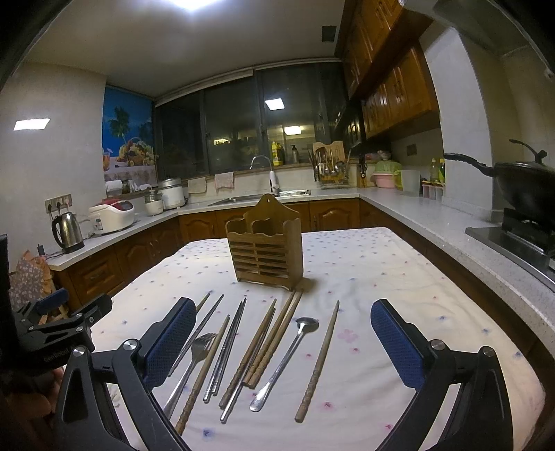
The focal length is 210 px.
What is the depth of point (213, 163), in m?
2.16
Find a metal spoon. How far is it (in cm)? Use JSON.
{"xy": [307, 324], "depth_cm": 30.5}
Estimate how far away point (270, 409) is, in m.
0.17
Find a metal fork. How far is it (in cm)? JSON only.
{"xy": [201, 345], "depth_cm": 27.5}
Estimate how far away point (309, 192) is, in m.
1.67
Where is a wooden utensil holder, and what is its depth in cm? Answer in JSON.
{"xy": [264, 241], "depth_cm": 40.5}
